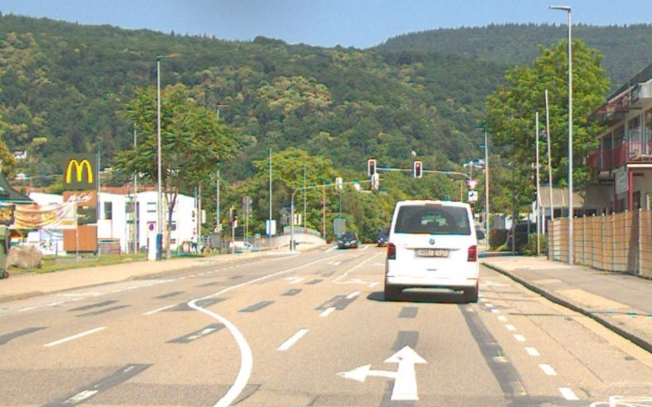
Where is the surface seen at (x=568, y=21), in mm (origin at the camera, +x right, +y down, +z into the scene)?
(8998, -6481, 49540)

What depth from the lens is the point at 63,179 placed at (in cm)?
6227

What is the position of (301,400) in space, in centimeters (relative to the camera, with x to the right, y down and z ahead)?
(-22, 174, 1258)

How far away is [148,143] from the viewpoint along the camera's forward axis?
233 feet

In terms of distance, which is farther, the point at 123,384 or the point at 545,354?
the point at 545,354

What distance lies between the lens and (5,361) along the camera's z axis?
55.6ft

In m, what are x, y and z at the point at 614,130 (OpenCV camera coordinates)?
(16.76, -4.03, 77.04)

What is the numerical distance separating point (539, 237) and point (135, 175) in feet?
70.9

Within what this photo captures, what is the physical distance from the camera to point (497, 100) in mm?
73263

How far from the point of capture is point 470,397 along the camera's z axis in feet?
42.2

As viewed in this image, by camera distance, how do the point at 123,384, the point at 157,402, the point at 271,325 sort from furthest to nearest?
the point at 271,325
the point at 123,384
the point at 157,402

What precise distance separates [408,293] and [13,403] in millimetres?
13900

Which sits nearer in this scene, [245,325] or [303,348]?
[303,348]

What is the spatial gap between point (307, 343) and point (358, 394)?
5.43 m

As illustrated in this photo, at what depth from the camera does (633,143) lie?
71661mm

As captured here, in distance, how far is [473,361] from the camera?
16197mm

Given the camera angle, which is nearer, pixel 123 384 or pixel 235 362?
pixel 123 384

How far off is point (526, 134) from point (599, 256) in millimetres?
31587

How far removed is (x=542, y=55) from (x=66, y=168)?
26.7 m

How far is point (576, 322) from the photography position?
75.9 feet

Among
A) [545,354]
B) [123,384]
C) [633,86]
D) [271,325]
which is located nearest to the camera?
[123,384]

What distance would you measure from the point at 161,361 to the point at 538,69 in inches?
2353

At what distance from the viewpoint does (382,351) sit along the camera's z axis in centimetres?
1732
